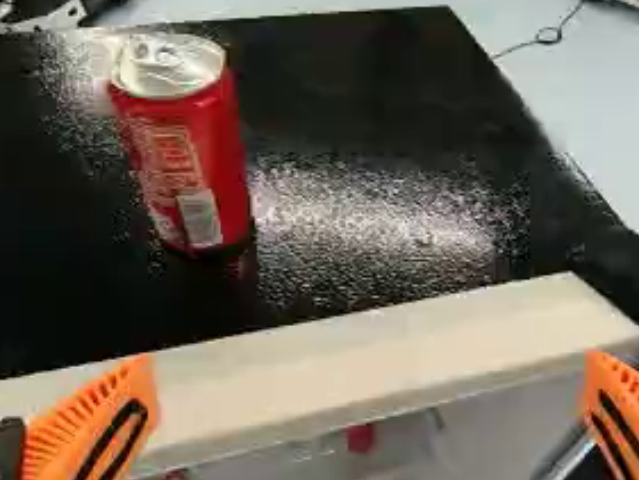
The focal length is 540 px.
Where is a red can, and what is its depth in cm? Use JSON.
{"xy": [173, 94], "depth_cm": 24.5}
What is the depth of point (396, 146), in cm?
38.4
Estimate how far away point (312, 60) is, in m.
0.455
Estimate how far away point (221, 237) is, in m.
0.302
